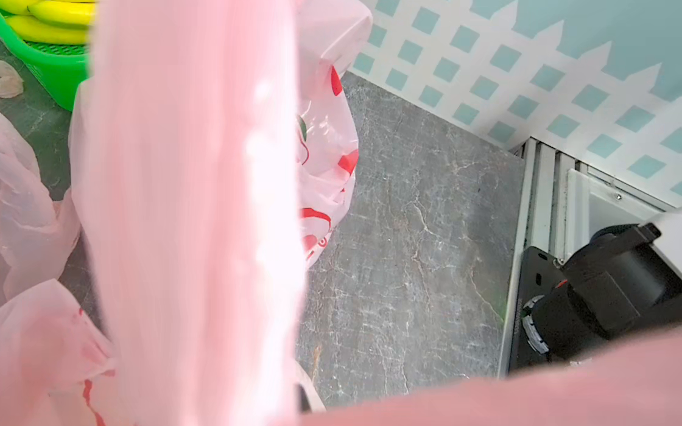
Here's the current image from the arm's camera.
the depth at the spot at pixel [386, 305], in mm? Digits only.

443

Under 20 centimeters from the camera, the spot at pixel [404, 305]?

No

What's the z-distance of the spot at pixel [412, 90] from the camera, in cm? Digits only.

70.0

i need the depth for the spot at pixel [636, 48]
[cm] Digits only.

58.6

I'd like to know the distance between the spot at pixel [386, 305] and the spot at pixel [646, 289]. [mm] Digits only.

207

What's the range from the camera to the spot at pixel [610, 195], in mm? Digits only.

681

